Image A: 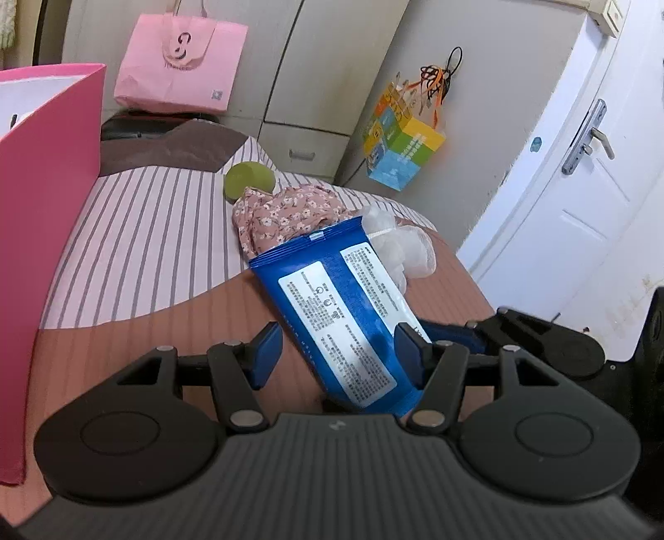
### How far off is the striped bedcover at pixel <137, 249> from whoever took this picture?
0.189 metres

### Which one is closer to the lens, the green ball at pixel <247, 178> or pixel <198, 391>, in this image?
pixel <198, 391>

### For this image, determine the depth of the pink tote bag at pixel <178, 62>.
0.573 metres

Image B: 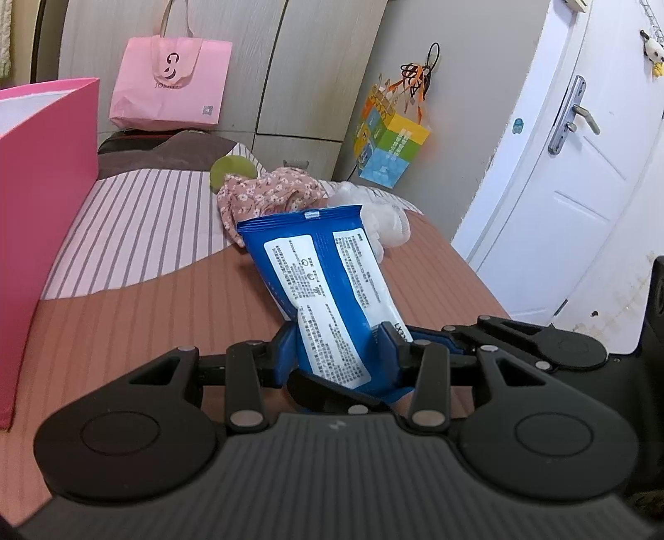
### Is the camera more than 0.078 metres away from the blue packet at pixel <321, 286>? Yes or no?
yes

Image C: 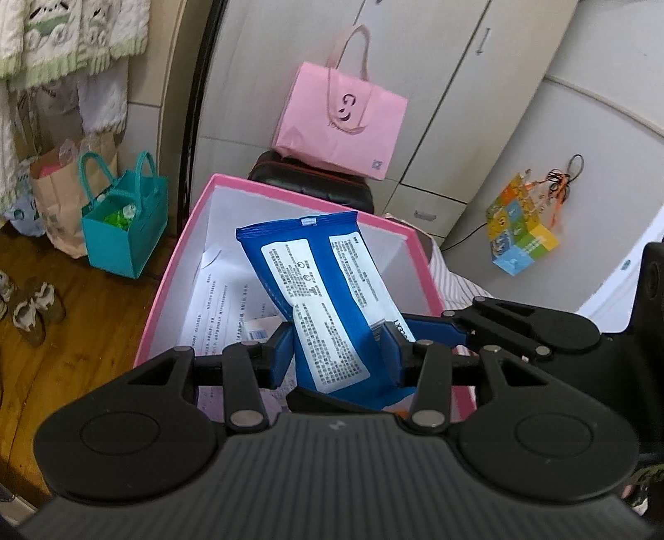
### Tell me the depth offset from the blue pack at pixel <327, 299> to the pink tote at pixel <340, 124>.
0.593 metres

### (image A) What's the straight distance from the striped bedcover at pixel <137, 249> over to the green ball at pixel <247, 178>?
0.115 metres

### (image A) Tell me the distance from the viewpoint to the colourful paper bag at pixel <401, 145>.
0.672 metres

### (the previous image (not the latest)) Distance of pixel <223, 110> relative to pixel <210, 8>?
0.340 metres

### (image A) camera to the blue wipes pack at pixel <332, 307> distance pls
0.173 metres

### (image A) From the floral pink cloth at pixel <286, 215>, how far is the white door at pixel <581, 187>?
0.805 metres

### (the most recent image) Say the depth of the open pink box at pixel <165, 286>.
0.163 metres

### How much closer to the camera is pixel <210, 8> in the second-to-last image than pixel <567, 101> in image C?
0.114 metres

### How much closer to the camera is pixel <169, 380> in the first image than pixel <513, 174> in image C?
0.881 metres

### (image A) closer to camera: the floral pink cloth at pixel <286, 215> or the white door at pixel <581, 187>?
the floral pink cloth

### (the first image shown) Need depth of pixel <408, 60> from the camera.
0.824 metres

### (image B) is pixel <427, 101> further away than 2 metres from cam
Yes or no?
no

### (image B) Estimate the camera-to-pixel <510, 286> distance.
0.860 metres

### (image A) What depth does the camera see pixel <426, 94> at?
0.686 metres

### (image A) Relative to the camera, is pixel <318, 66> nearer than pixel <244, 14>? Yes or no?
no

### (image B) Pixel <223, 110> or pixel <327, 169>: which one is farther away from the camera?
pixel <327, 169>

